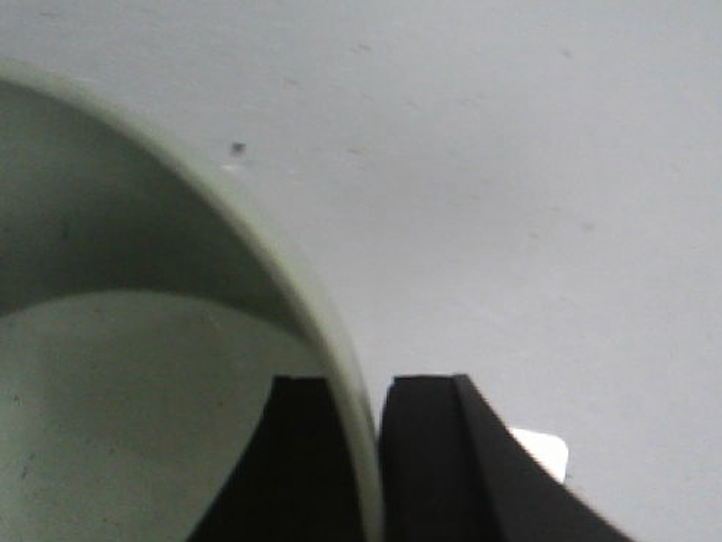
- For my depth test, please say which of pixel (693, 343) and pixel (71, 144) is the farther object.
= pixel (693, 343)
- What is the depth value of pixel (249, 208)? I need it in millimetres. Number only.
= 214
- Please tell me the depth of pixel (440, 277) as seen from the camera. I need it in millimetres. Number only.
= 217
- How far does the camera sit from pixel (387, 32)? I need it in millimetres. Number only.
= 210
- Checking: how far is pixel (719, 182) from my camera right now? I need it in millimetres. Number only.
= 213
